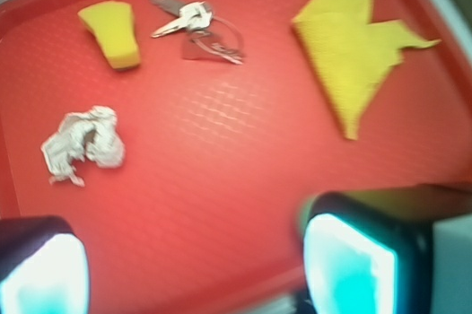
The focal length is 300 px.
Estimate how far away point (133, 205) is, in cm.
22.6
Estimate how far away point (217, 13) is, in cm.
26.0
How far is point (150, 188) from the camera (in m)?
0.229
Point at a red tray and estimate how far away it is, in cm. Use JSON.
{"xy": [187, 229], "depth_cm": 22.2}
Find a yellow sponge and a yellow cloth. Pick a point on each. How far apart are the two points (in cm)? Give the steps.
Yellow sponge: pixel (109, 20), depth ≈ 23.4 cm
Yellow cloth: pixel (354, 53), depth ≈ 22.9 cm
Gap across the image ≈ 19.6 cm
Depth gap = 23.4 − 22.9 = 0.5 cm
Distance = √(gap across the image² + depth gap²) = √(19.6² + 0.5²) = 19.6 cm
